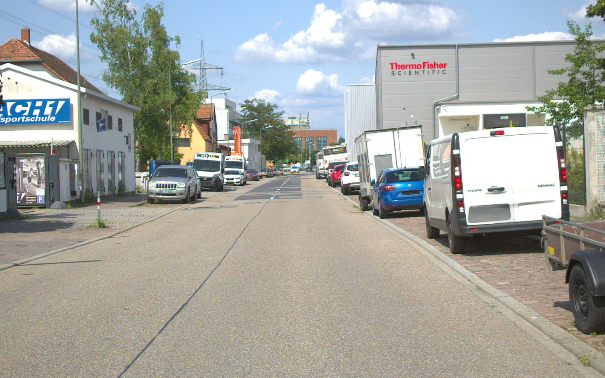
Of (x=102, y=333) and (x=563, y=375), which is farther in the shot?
(x=102, y=333)

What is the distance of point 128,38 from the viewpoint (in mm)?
64768

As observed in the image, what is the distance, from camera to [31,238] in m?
24.5

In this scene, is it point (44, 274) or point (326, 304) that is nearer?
point (326, 304)

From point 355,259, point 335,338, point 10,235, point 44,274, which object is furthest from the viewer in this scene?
point 10,235

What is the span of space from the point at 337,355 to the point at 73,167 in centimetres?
3339

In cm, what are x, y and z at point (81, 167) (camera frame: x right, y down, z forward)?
(-843, -66, 4154)

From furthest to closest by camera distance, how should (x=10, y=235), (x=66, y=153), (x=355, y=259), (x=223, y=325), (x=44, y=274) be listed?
(x=66, y=153) > (x=10, y=235) > (x=355, y=259) > (x=44, y=274) > (x=223, y=325)

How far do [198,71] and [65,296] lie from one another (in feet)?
219

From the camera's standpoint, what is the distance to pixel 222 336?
9488 mm

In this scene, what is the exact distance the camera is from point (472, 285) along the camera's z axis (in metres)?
13.6

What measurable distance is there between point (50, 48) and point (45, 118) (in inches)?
1239

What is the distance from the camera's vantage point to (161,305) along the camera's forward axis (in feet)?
38.5

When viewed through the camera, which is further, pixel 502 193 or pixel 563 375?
pixel 502 193

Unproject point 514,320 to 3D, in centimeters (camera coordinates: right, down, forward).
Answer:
(211, 133, 1062)

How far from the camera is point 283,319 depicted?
10.5 metres

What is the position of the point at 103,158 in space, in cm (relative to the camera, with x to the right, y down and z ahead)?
(-853, -116, 4688)

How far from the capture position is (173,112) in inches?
2678

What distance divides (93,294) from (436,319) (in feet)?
15.1

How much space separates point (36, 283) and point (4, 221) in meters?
16.1

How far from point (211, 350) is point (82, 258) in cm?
1080

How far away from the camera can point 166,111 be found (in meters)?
67.3

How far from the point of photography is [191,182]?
47778 mm
